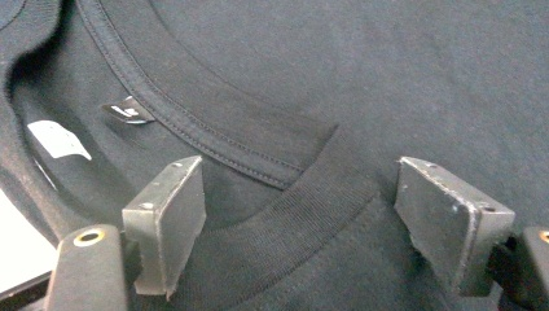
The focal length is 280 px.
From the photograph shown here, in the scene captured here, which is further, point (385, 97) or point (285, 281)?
point (385, 97)

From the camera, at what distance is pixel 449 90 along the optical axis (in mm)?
163

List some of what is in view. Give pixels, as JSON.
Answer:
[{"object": "ribbed collar band", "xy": [291, 220]}, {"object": "white label", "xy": [57, 138]}]

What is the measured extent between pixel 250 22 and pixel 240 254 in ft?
0.47

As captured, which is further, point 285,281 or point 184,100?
point 184,100

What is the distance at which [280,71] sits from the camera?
169mm

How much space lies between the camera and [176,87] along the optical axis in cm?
16.3

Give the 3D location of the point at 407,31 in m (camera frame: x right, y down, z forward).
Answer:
(0.084, -0.077, 0.175)

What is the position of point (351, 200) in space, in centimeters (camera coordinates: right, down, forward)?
(3.2, 1.8, 11.5)

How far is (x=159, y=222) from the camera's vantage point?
67 millimetres

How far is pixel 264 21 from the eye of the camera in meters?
0.18

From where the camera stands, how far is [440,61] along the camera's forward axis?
0.556ft

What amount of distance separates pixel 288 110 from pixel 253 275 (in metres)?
0.09

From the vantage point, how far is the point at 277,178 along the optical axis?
12.9 centimetres

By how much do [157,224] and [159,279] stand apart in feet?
0.05

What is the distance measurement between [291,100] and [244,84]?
0.03 meters

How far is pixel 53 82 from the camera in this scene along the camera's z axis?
161 millimetres

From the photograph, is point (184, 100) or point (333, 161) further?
point (184, 100)
